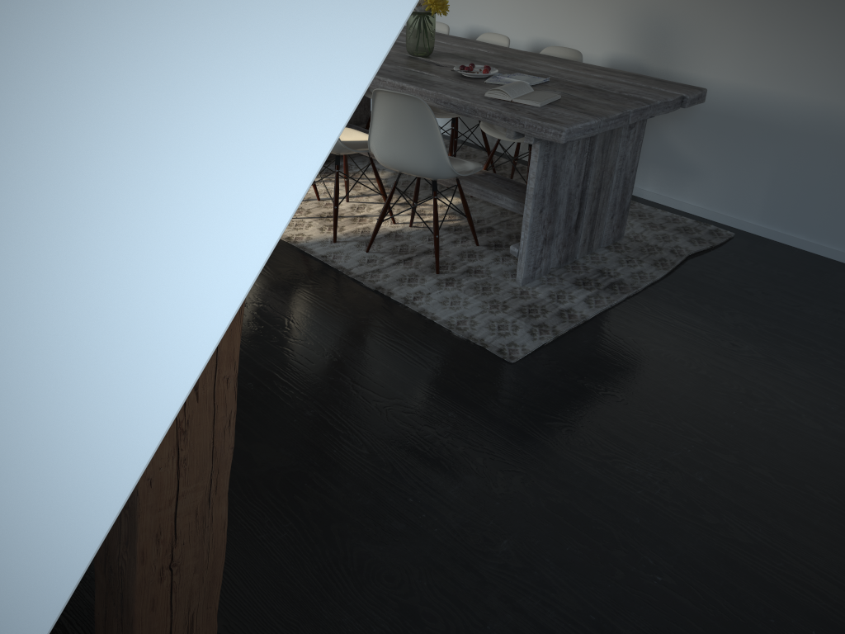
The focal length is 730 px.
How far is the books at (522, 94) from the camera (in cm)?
299.4
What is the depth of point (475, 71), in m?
3.33
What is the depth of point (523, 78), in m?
3.29
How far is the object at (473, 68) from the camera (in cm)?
335.3
